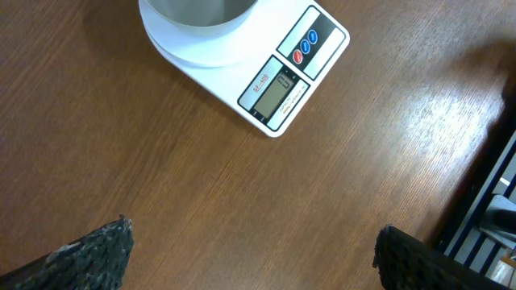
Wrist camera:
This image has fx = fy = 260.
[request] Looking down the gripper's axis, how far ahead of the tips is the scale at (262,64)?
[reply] 22.6 cm
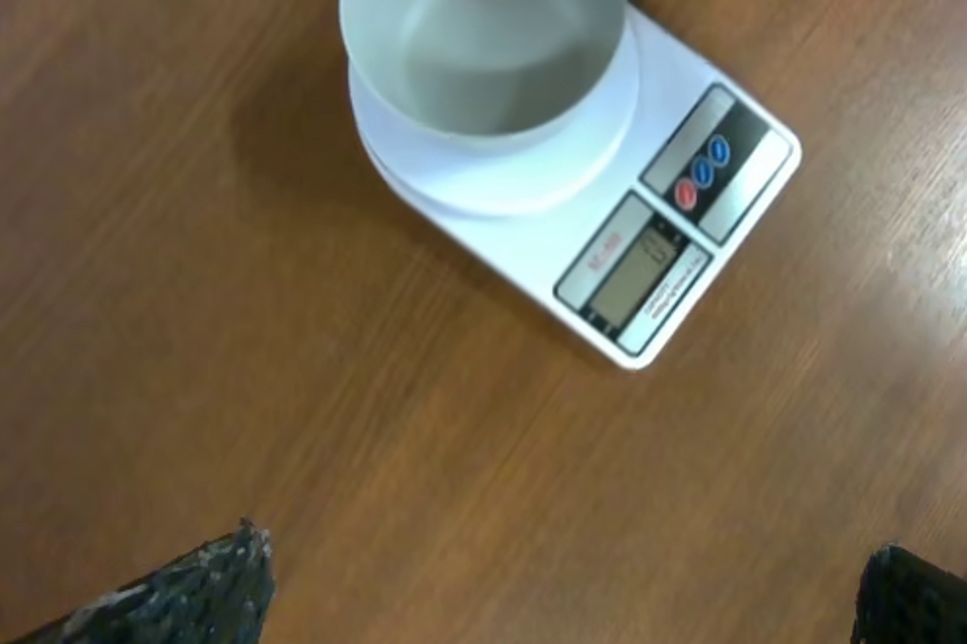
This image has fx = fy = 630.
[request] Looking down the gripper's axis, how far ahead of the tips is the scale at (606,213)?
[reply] 24.7 cm
